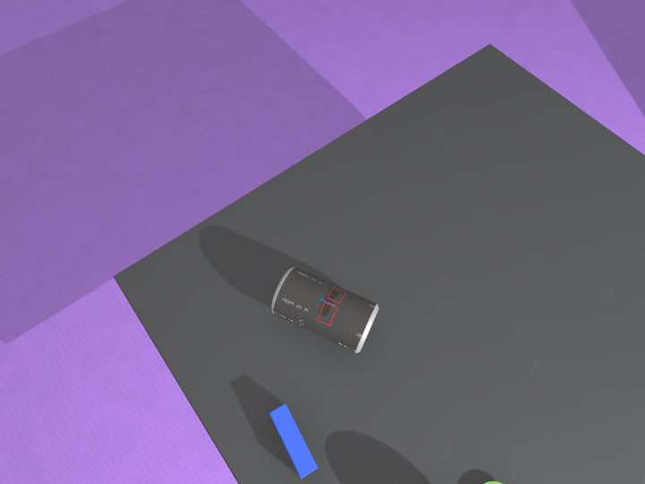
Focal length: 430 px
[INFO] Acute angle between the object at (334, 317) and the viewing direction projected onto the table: 65°
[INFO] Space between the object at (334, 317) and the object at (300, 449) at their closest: 3 inches
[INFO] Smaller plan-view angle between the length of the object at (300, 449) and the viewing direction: 30°
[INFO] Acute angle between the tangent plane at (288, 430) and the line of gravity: 90°
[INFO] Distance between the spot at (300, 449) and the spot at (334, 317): 6 inches
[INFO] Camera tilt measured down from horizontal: 63°
